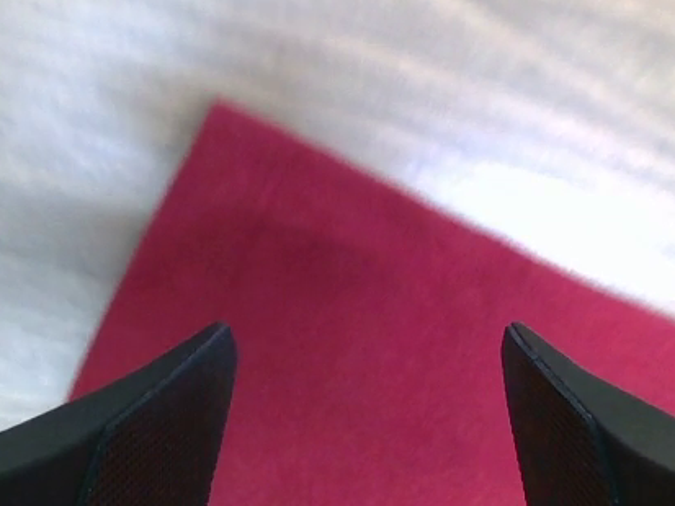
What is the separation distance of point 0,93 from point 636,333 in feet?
0.653

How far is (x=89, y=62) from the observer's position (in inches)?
6.39

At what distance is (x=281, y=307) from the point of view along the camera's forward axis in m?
0.183

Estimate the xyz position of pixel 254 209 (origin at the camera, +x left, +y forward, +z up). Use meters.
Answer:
(0.022, 0.177, 0.012)

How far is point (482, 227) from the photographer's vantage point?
19.0cm

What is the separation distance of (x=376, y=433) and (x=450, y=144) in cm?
9.0

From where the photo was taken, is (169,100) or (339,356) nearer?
(169,100)

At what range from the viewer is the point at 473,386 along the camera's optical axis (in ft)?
0.653

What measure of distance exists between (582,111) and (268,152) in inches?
3.75

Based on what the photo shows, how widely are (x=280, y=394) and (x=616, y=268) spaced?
0.114 m

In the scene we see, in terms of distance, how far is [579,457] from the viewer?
0.086m

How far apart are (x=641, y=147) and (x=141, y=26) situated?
5.90 inches

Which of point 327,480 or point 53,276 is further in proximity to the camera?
point 327,480

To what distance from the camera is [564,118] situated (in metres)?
0.188

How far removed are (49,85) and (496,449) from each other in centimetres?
16.7

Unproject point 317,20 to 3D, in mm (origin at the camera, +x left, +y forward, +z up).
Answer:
(5, 170, 62)

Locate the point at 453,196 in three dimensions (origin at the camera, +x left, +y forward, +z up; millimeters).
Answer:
(-34, 186, 17)

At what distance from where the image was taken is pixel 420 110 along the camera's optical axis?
18.0cm

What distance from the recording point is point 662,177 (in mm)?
198

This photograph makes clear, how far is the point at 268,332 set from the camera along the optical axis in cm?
18.4

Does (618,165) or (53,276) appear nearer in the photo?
(53,276)
